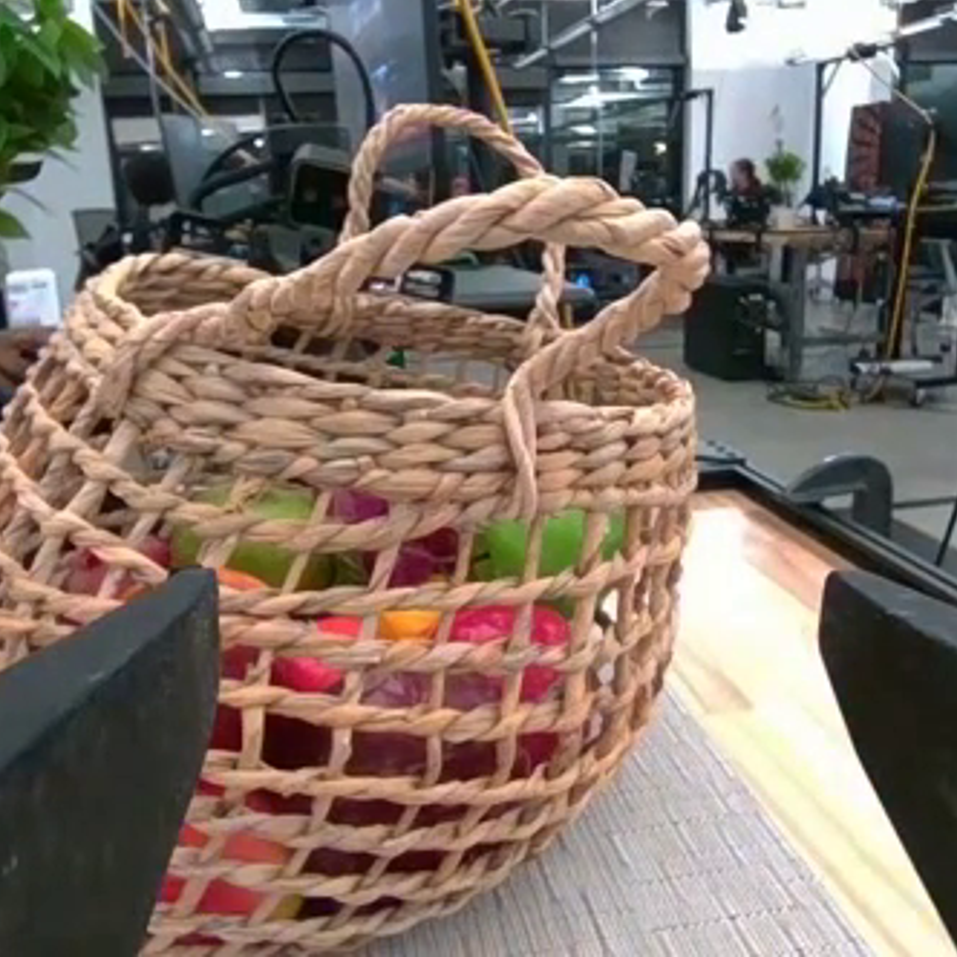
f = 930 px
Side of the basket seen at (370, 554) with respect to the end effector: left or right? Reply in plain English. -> Compared with the jaws, the basket seen at (370, 554) is off to the left.
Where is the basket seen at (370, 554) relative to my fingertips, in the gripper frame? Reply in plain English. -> In the end effector's own frame, reaching the basket seen at (370, 554) takes a move of 1.4 inches to the left, 2.9 inches down and 6.0 inches forward.
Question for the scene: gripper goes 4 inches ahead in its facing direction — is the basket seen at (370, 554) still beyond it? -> yep
